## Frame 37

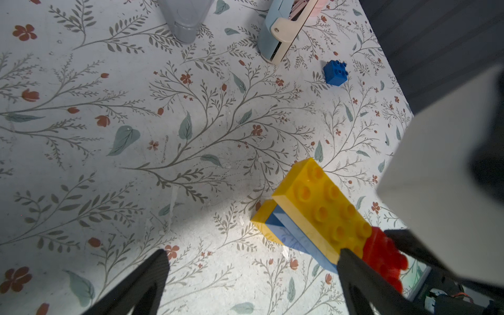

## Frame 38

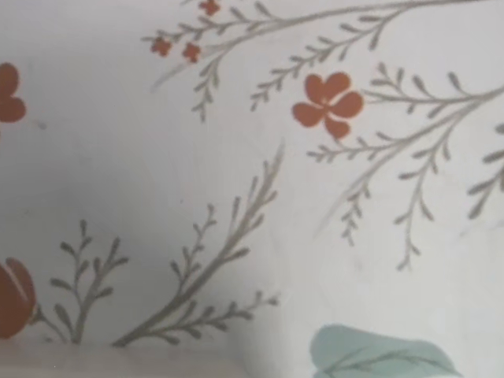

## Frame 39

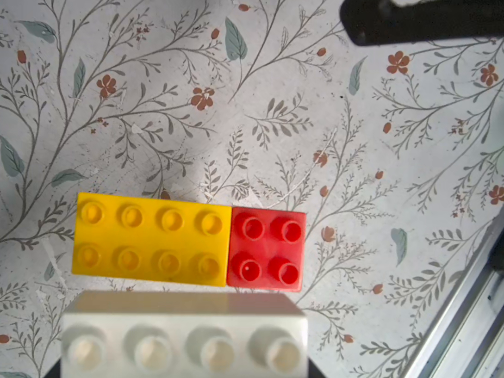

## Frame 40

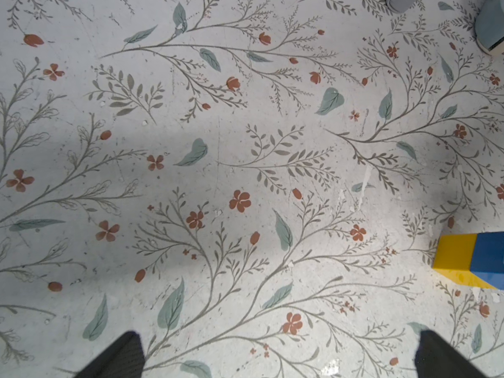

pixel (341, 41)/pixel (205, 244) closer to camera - Pixel (205, 244).
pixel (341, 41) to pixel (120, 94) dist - 8.1 in.
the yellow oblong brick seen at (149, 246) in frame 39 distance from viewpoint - 4.7 in.
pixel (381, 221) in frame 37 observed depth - 11.7 in.
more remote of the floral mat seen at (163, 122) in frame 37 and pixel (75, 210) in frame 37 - The floral mat seen at (163, 122) in frame 37.
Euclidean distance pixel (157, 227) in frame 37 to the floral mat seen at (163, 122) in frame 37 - 4.0 in.
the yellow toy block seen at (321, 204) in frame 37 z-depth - 4.5 in.
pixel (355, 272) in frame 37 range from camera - 3.1 in.
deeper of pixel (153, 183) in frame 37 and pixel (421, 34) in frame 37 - Pixel (421, 34) in frame 37.
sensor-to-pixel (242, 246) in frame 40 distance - 8.7 in.
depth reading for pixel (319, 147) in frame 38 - 5.0 in.
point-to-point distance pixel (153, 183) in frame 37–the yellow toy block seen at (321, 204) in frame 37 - 6.2 in.
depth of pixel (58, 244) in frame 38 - 4.2 in.
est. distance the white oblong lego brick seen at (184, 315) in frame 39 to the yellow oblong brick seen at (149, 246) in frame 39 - 2.0 in.
